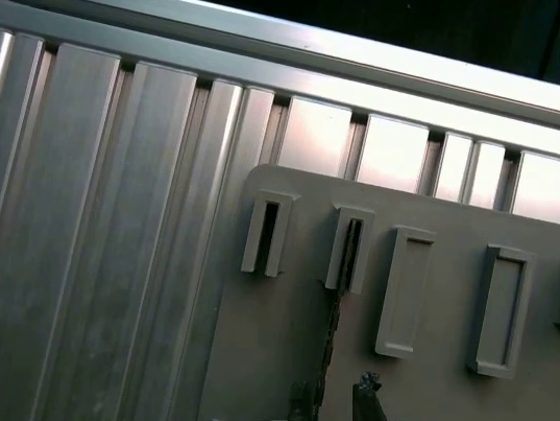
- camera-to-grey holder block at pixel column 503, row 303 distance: 0.189 metres.
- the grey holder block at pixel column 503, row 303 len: 0.059 metres.
